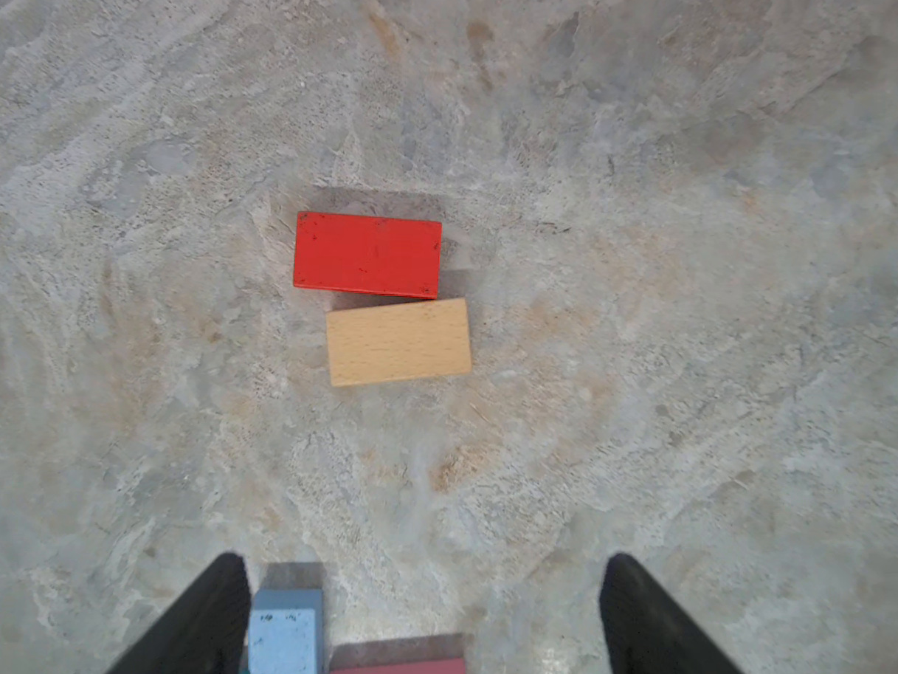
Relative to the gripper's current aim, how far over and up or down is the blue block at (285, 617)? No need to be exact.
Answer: left 61 mm and down 114 mm
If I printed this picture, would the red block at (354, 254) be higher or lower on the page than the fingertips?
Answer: higher
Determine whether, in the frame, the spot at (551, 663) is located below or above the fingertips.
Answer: below
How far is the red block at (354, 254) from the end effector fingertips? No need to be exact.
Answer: 136 mm
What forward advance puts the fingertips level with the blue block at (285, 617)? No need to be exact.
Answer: 66 mm
